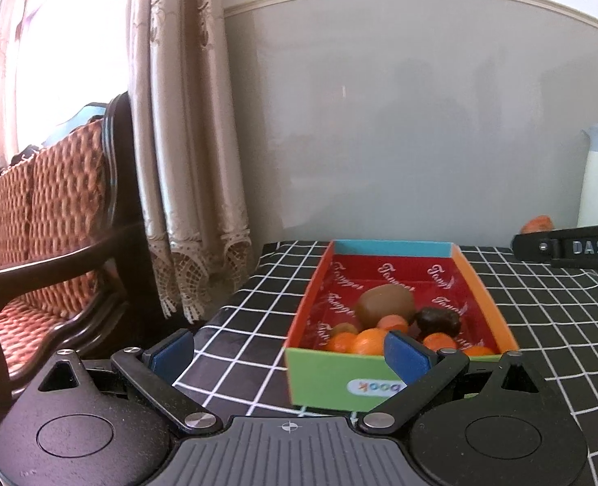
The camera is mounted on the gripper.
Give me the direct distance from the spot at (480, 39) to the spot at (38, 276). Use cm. 86.7 centimetres
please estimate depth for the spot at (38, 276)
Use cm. 34.7 centimetres
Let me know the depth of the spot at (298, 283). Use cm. 40.6 centimetres
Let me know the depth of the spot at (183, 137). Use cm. 50.2 centimetres
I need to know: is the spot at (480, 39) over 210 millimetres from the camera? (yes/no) yes
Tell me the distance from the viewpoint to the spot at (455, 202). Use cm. 50.8 centimetres
